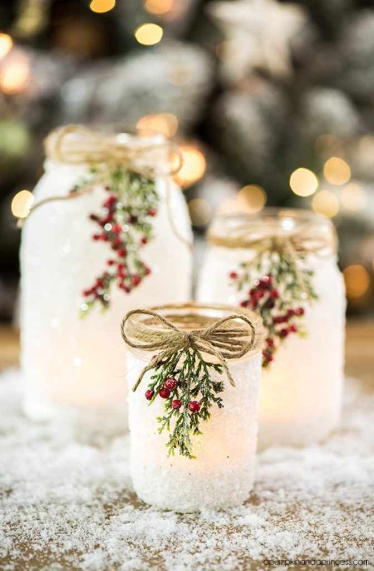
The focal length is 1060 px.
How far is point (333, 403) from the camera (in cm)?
68.7
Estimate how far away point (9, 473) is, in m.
0.63
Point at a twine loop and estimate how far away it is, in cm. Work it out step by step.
Location: (195, 339)
Opposite edges: (121, 334), (257, 339)
Span in pixels = √((257 - 121)² + (339 - 334)²) = 136 px
True span ≈ 7.4 cm
Distance = focal length × true span / span in pixels = 1060 × 7.4 / 136 = 57.7 cm
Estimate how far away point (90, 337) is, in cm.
68.1
